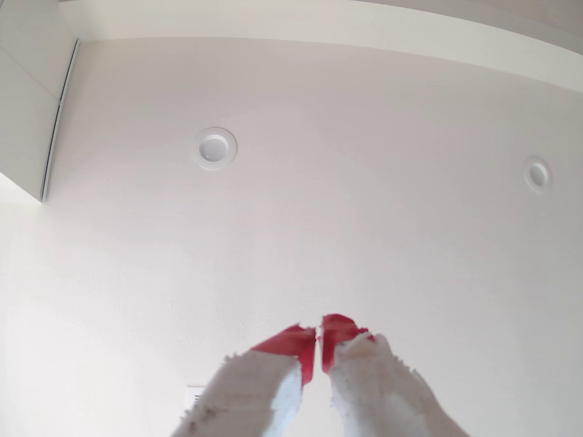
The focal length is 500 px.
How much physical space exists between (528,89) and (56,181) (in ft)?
5.44

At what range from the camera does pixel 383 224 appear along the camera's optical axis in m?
1.44

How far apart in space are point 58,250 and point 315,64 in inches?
39.29

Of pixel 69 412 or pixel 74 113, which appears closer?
pixel 69 412

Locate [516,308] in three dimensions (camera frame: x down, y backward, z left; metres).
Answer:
(0.277, -1.397, -0.709)

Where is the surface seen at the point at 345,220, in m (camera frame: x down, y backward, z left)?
(0.005, -1.436, -0.154)

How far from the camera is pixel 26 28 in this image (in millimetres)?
1119

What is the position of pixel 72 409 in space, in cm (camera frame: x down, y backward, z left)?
(57.7, -127.5, 65.7)

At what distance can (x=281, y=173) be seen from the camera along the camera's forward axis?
145.9cm

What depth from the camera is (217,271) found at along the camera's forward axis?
139.1cm

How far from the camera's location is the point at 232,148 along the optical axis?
1472mm

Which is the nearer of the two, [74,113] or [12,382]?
[12,382]

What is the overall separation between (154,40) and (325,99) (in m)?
0.62

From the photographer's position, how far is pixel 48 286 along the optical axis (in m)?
1.36

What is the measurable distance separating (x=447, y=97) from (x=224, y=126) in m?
0.73

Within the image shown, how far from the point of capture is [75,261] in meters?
1.38

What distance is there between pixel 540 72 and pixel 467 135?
1.468 feet

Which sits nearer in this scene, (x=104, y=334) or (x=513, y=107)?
(x=104, y=334)

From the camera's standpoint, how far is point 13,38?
106.1 cm

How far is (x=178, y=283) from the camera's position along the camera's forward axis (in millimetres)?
1379

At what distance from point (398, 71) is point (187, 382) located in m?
1.17
